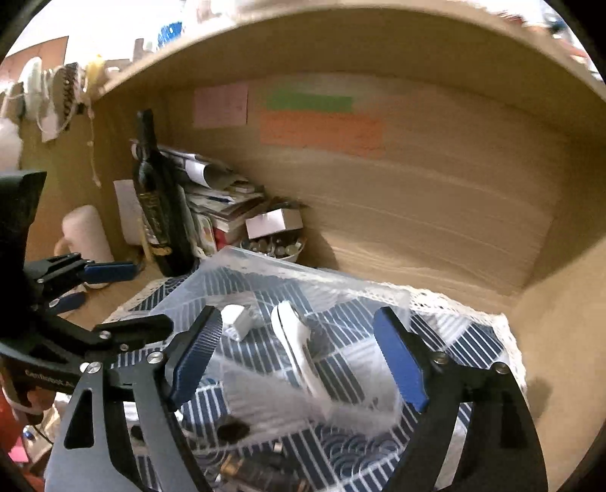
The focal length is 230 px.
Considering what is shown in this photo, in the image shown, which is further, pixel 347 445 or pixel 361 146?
pixel 361 146

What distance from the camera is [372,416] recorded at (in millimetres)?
136

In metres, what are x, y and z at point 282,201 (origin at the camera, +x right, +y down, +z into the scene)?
(-0.034, -0.076, 0.390)

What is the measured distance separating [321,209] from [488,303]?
1.161 ft

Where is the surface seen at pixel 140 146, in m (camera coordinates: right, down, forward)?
(-0.247, -0.155, 0.272)

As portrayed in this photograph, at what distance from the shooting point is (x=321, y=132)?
333mm

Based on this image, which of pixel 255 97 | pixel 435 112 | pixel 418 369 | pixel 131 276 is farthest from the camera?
pixel 255 97

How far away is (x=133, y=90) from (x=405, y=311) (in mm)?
596

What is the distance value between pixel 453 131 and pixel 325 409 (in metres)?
0.355

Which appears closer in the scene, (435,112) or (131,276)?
(131,276)

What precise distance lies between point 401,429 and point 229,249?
31.8 centimetres

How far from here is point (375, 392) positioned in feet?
0.711

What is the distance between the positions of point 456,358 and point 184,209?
0.471 m

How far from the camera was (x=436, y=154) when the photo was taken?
27.2 centimetres

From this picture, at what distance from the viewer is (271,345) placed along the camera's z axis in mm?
270

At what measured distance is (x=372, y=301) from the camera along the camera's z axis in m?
0.337

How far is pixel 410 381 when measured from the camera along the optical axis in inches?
2.69

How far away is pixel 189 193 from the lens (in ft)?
1.152

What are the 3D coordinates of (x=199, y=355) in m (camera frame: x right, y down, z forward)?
(-0.042, 0.045, 0.081)

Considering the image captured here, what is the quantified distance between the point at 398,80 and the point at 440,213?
20.4 cm

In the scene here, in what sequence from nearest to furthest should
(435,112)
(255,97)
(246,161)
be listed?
1. (435,112)
2. (255,97)
3. (246,161)

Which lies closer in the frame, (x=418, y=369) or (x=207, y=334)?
(x=418, y=369)

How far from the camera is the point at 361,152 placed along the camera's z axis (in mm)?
322
